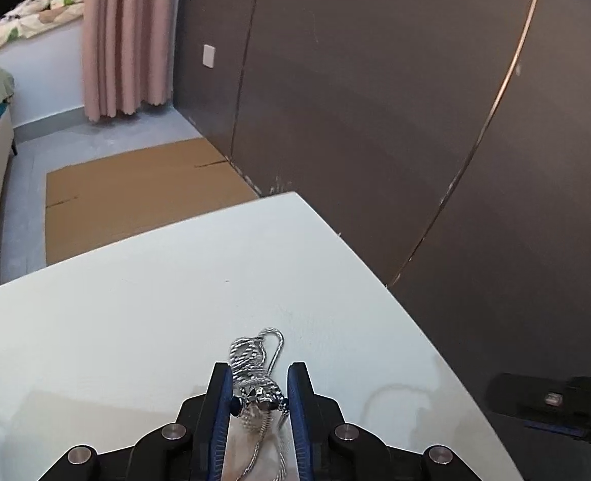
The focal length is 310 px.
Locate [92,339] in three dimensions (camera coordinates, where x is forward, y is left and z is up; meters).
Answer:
(0.138, 0.109, -0.051)

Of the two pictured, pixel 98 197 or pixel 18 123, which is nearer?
pixel 98 197

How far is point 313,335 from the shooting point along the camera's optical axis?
0.173m

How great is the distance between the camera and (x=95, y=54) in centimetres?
93.7

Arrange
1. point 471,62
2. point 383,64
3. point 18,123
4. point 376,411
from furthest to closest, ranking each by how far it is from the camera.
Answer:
point 18,123, point 383,64, point 471,62, point 376,411

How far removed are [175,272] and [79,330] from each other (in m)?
0.070

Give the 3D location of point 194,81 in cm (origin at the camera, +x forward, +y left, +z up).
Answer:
(118.8, 40.6, 70.2)

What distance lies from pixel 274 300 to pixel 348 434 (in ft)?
0.390

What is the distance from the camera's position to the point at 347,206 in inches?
28.01

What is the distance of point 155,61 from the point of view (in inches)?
45.98

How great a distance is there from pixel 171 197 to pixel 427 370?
906 millimetres

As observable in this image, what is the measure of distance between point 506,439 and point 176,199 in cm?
105.9

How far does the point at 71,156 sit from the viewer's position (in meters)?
1.004

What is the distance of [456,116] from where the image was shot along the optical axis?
1.454 feet

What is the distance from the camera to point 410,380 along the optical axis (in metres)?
0.164

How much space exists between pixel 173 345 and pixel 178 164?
1.036 meters

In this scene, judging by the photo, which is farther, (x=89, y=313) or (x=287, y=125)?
(x=287, y=125)

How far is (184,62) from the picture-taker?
121.6 cm

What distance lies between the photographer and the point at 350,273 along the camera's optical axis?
0.215 meters

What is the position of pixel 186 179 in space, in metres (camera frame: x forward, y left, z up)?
(1.003, 0.360, 0.215)

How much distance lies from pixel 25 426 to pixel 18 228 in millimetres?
942

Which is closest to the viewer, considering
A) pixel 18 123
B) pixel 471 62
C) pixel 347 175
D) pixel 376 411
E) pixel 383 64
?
pixel 376 411

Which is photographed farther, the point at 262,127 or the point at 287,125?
the point at 262,127
